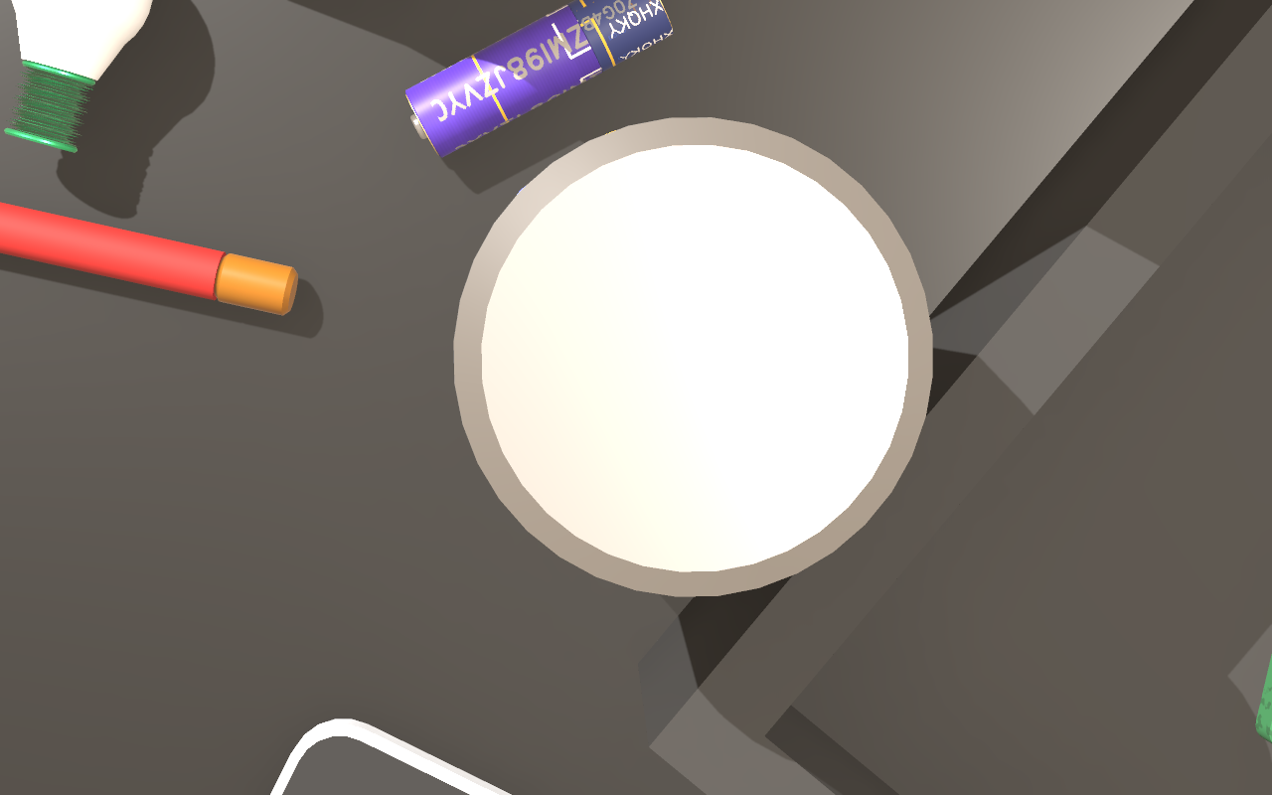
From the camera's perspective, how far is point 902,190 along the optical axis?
40.8cm

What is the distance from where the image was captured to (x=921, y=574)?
409 mm

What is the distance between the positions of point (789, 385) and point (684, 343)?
0.050ft

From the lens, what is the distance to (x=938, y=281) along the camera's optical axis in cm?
40.9

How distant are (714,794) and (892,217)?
12.7cm

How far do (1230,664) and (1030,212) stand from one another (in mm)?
98

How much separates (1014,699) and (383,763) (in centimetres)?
12.2

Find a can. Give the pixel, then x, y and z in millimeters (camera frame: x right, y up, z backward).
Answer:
(693, 357), at (8, 5, -286)

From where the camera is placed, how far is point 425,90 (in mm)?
392

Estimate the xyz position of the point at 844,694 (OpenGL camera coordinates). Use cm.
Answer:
(4.0, -5.7, -40.9)

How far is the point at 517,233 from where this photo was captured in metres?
0.285

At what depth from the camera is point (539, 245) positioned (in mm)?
285

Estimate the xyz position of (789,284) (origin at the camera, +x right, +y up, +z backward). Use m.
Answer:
(0.021, 0.015, -0.286)

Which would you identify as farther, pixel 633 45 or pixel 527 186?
pixel 633 45

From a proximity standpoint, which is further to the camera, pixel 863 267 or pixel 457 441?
pixel 457 441

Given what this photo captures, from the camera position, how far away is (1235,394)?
40.8 centimetres

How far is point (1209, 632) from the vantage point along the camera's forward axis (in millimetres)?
410
